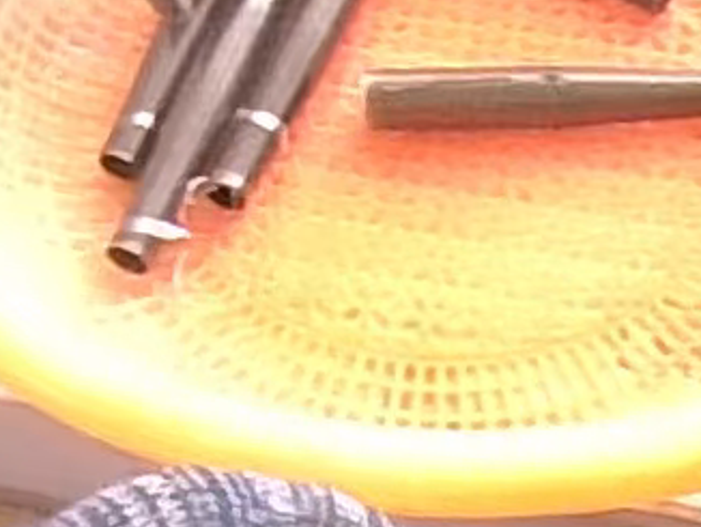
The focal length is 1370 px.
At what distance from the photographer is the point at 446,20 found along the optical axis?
0.545m

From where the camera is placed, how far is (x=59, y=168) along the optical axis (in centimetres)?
50.5

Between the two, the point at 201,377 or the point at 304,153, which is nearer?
the point at 201,377

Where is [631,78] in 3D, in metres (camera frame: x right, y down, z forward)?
(0.102, -0.067, 0.498)

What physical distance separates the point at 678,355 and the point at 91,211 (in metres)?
0.217

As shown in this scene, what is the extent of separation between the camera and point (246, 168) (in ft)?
1.621

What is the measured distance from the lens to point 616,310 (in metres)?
0.473

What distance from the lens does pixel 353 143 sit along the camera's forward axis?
0.512 m

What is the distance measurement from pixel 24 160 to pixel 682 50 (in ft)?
0.830

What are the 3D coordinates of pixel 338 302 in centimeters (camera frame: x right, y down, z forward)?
(-0.4, 1.3, 47.7)

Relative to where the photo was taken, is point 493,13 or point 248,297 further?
point 493,13

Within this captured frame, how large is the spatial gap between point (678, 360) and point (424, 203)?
10.5 centimetres

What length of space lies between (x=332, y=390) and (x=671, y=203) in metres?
0.141

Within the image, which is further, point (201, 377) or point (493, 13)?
point (493, 13)

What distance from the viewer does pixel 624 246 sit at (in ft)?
1.593

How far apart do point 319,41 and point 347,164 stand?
49 millimetres

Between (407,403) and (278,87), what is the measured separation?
13.0 cm

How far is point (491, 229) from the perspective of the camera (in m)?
0.491

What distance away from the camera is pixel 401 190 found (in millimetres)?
501

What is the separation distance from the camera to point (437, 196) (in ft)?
1.632

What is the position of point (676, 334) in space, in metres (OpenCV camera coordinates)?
(0.110, 0.024, 0.467)
